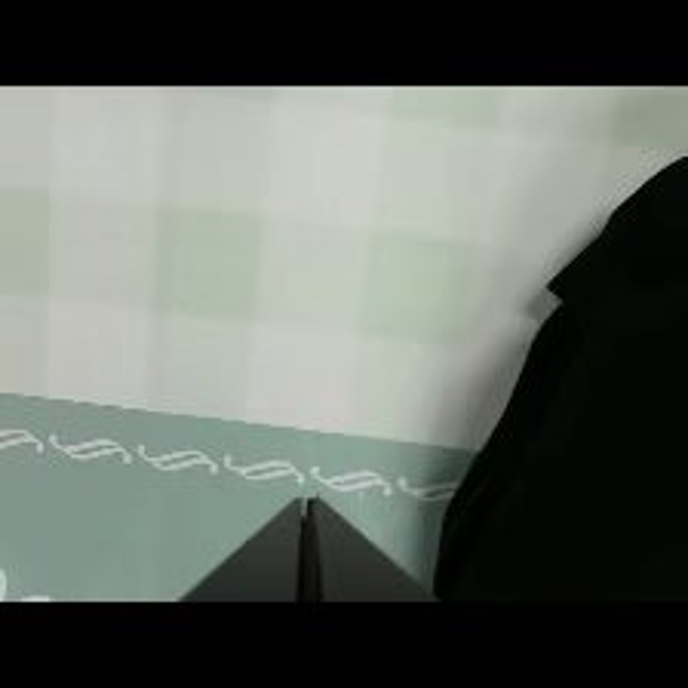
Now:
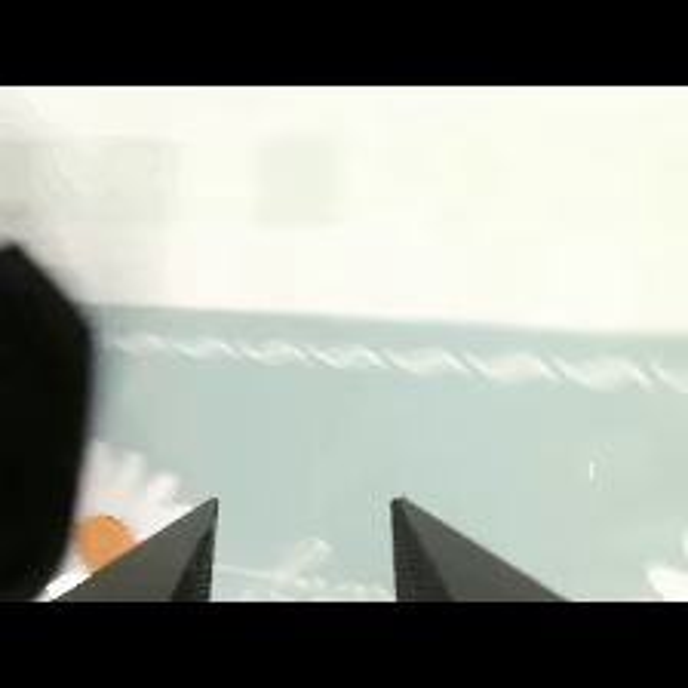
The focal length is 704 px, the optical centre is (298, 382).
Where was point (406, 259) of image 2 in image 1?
[323, 371]
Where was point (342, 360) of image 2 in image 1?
[246, 473]
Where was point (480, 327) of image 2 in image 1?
[395, 444]
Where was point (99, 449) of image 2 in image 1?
out of view
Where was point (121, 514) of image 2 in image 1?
out of view
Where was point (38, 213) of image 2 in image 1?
out of view
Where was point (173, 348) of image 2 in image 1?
[41, 452]
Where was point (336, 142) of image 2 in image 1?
[253, 242]
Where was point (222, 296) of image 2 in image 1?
[108, 396]
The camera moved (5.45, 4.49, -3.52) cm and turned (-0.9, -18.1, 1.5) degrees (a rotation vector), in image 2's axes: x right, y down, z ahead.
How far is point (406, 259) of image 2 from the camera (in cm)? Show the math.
Same point in image 1: (323, 371)
Lens distortion: small
Without the rotation = (323, 371) rotated by (0.9, 18.1, -1.5) degrees = (556, 355)
Parallax in x = 556 - 406 = 150 px
Pixels from centre = 556 - 298 = 258 px
Depth = (focal length * move right - pixels from centre * move ahead) / parallax = (704 * 5.45 - 258 * (-3.52)) / 150 = (3836.8 - (-908.16)) / 150 = 4744.96 / 150 = 31.6 cm
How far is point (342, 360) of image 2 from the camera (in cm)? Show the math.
Same point in image 1: (246, 473)
Lens distortion: small
Without the rotation = (246, 473) rotated by (0.9, 18.1, -1.5) degrees = (474, 462)
Parallax in x = 474 - 342 = 132 px
Pixels from centre = 474 - 298 = 176 px
Depth = (focal length * move right - pixels from centre * move ahead) / parallax = (704 * 5.45 - 176 * (-3.52)) / 132 = (3836.8 - (-619.52)) / 132 = 4456.32 / 132 = 33.8 cm
